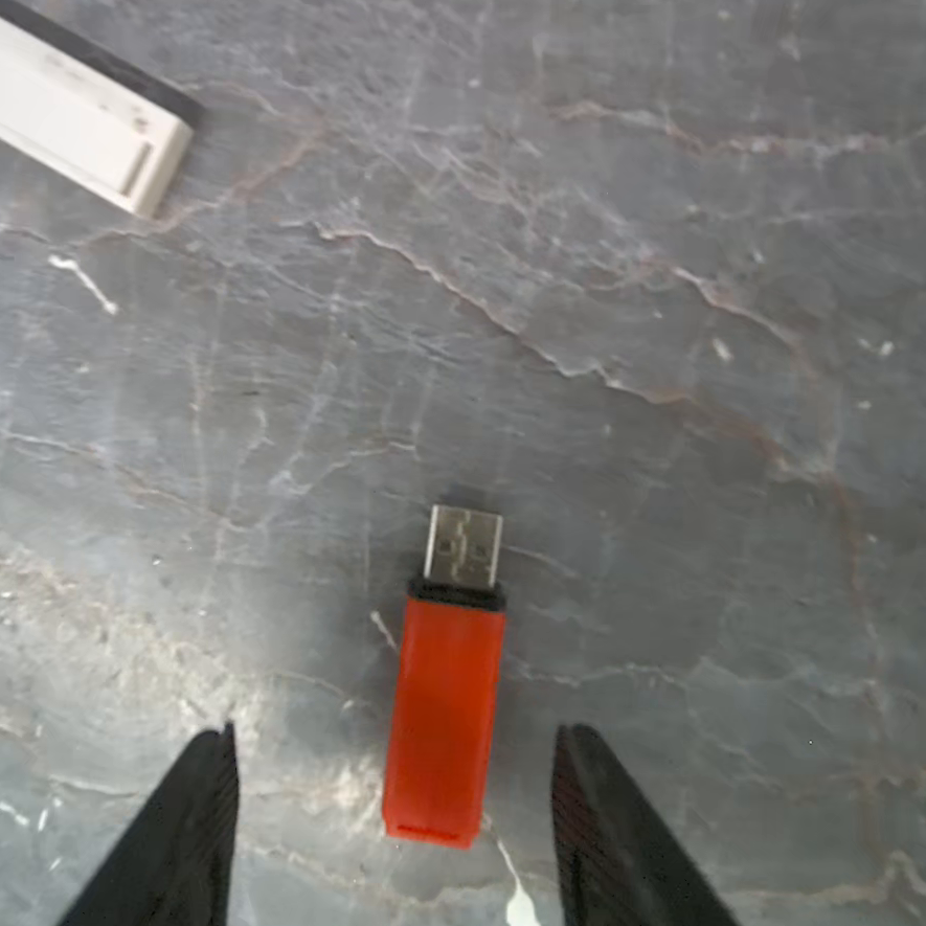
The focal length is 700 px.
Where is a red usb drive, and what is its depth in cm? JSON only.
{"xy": [443, 721], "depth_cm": 11.9}
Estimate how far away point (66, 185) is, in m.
0.131
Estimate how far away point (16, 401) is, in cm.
13.1
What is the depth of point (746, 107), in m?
0.124
